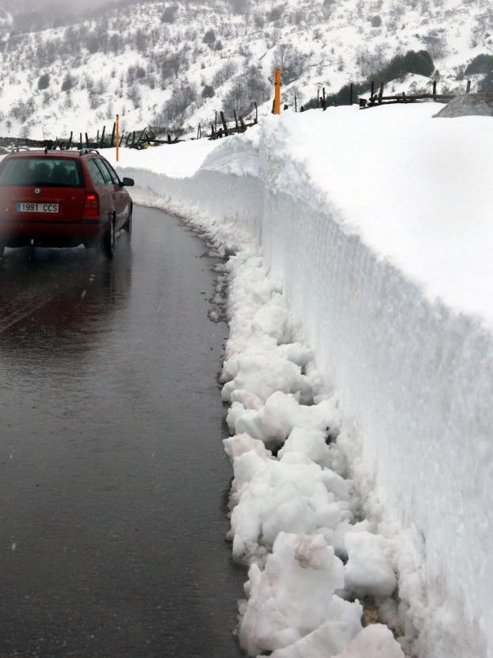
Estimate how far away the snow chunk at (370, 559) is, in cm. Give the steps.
Edge pixels: (367, 531), (367, 596)
Actual size: about 24.8 cm
Size in the image = 596 - 531 = 65 px
Focal length: about 940 px
Distance = focal length * actual size / size in the image = 940 * 24.8 / 65 = 358.6 cm
